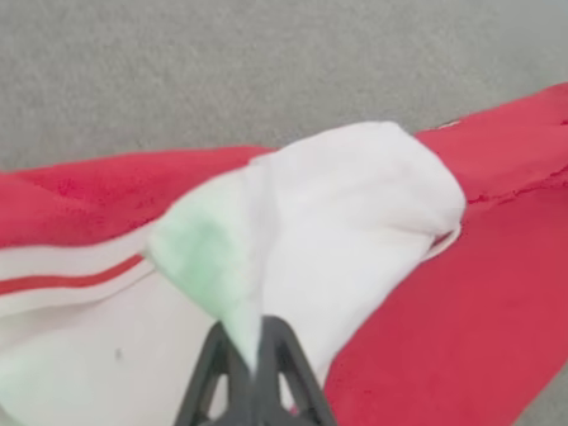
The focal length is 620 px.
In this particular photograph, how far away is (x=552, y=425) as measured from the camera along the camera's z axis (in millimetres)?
303

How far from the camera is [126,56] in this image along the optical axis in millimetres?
274

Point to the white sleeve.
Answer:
[334,221]

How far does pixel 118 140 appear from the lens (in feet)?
0.828

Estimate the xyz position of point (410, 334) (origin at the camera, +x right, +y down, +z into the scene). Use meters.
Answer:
(0.056, 0.054, 0.279)

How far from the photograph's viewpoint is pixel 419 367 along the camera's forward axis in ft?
0.889

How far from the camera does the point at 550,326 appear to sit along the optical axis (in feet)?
1.111

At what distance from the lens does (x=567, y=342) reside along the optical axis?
34.3 centimetres

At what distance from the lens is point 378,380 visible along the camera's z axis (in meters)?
0.254

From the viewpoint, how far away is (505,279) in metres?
0.336

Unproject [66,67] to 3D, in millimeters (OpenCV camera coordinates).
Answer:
(-90, -61, 257)
